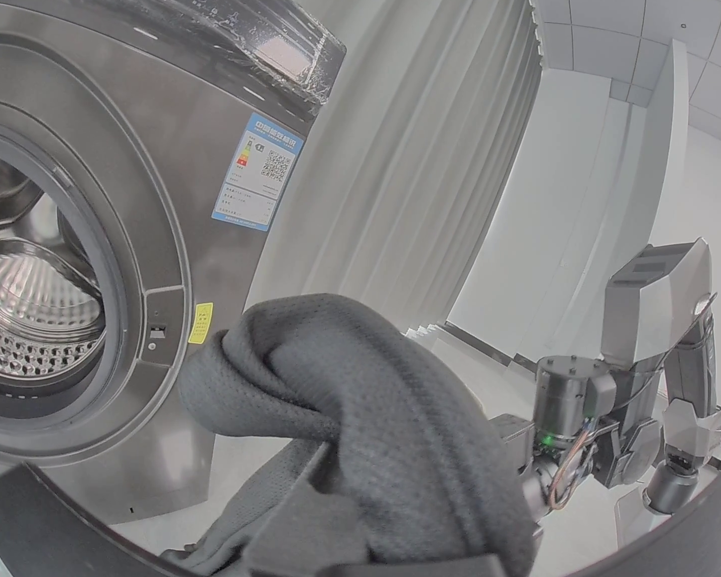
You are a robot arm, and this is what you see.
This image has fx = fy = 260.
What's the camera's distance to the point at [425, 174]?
113.7cm
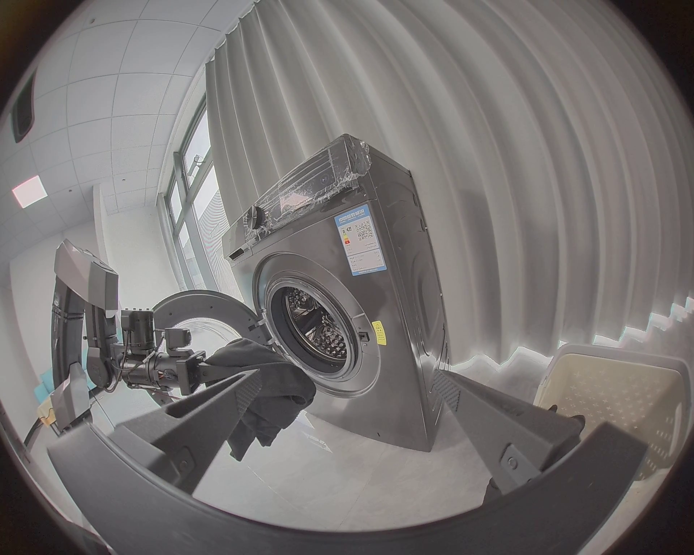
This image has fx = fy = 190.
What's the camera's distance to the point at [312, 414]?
71.1cm
